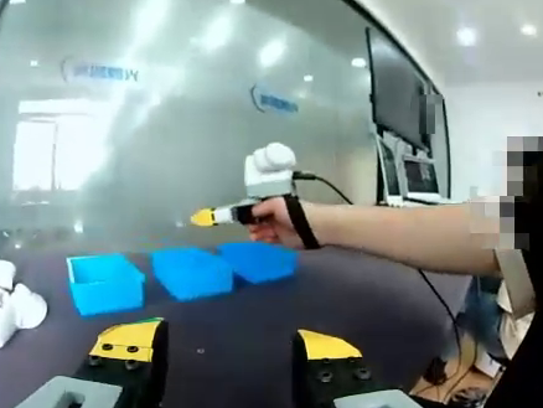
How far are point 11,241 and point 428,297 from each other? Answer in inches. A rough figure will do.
39 inches

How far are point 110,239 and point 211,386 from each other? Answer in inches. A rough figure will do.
23 inches

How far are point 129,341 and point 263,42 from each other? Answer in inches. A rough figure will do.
43 inches

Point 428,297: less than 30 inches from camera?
yes

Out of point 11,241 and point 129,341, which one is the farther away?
point 11,241

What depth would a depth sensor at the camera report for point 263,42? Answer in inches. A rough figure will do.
36 inches

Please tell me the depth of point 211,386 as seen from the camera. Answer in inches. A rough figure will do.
8 inches

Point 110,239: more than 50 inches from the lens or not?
no

